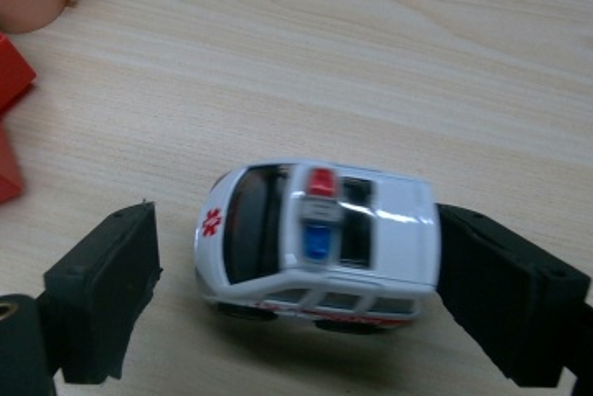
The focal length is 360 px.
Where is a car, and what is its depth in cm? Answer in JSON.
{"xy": [317, 231], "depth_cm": 7.6}
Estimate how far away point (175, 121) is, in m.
0.136
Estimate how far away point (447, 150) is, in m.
0.132
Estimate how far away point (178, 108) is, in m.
0.139
